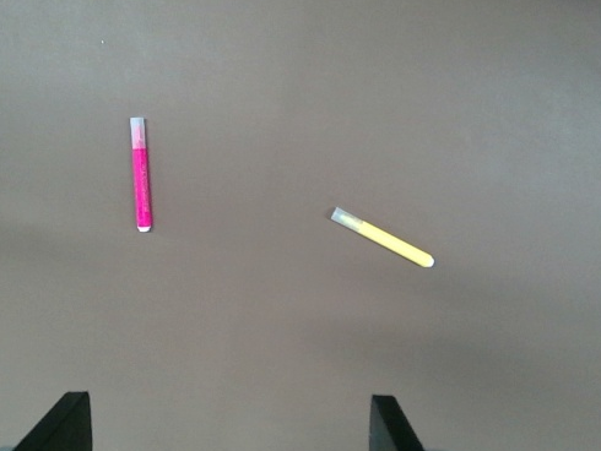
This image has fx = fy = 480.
Check whether the yellow pen at <347, 219> sits less than 87 cm away from the jaw tips.
A. No
B. Yes
Answer: B
Along the tool's pointing axis, how far past the tip is the magenta-pink pen at <137, 121>?
A. 21 cm
B. 40 cm
Answer: B
The magenta-pink pen at <137, 121> — how much sideways and how much up or down to line up?
A. left by 13 cm, then up by 14 cm
B. right by 13 cm, then up by 14 cm
C. right by 13 cm, then down by 14 cm
D. left by 13 cm, then down by 14 cm
Answer: A
